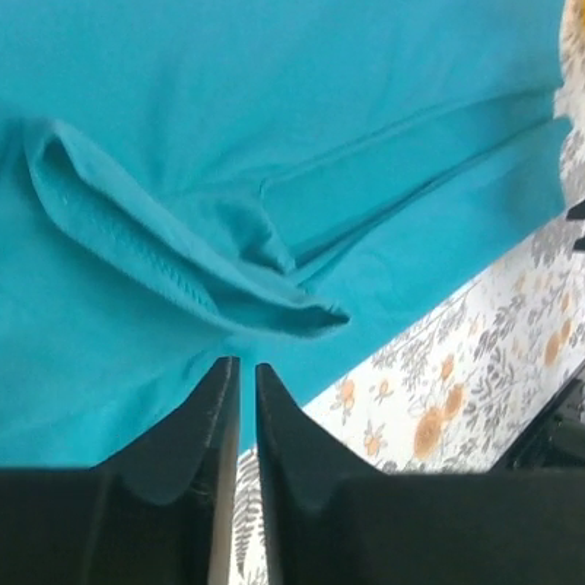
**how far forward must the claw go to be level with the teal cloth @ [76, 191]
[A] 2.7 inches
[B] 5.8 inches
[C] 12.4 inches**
A

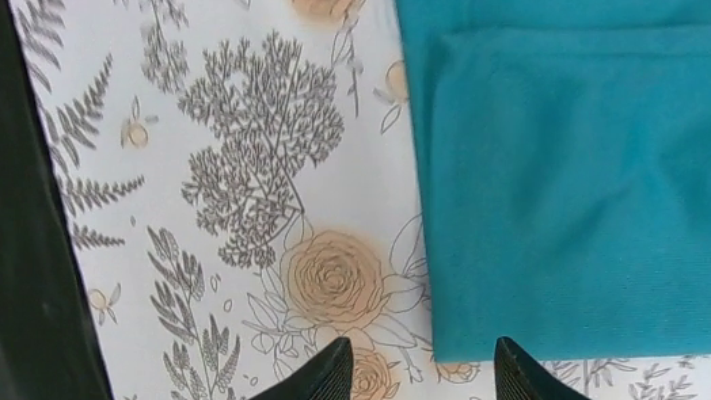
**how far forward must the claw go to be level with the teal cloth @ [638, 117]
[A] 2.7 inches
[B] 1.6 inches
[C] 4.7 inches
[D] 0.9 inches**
A

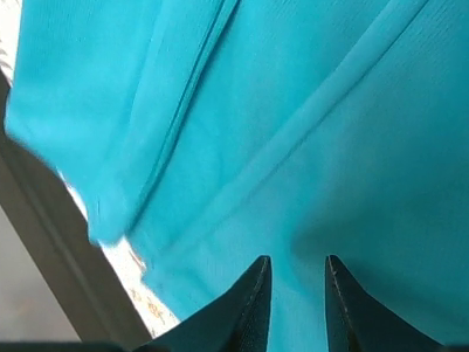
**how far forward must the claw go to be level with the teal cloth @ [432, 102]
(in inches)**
0.6 inches

